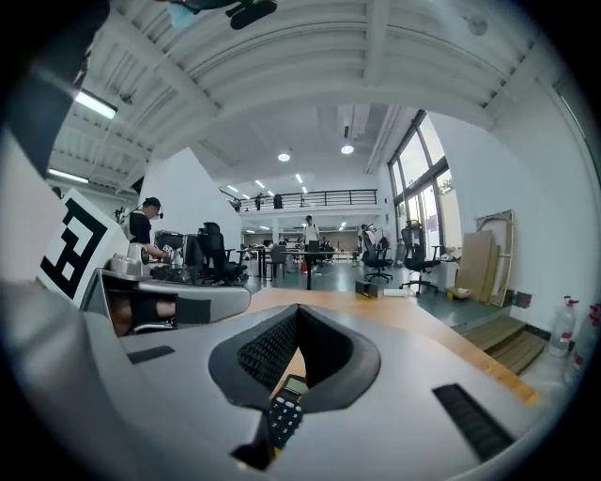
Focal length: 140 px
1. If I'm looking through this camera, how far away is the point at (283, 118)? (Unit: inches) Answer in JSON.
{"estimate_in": 173.0}
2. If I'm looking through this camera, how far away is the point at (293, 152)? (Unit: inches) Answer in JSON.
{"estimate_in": 247.8}
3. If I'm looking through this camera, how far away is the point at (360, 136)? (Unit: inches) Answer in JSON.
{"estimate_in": 188.3}
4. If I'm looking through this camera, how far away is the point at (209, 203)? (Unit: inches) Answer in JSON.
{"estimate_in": 151.1}
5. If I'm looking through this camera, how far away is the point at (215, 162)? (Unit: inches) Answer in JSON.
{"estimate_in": 250.6}
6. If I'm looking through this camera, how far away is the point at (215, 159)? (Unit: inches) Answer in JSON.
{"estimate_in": 243.5}
